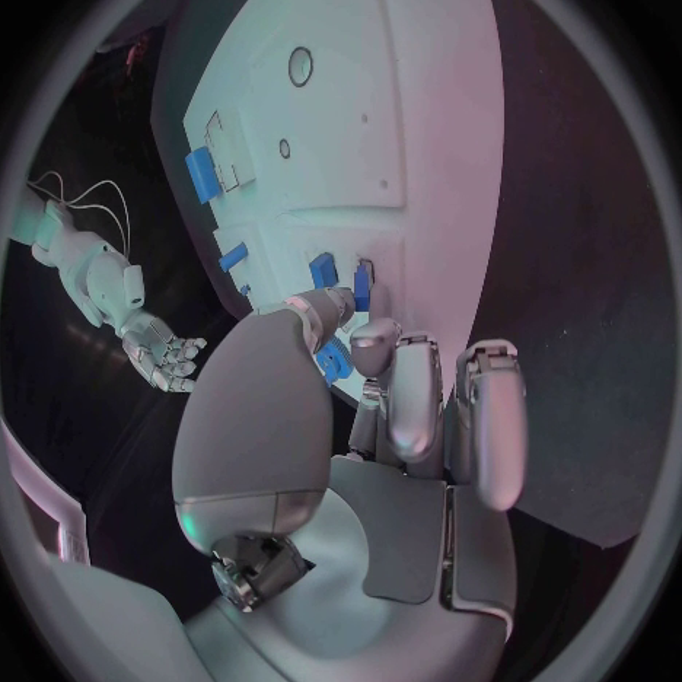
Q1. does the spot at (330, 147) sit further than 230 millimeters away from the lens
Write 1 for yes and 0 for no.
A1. 0

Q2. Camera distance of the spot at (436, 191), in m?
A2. 0.087 meters

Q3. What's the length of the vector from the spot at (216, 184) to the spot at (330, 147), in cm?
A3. 19.5 centimeters

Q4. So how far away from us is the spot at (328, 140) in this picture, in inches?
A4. 3.9 inches

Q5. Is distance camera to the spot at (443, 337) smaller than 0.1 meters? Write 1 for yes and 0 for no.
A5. 0

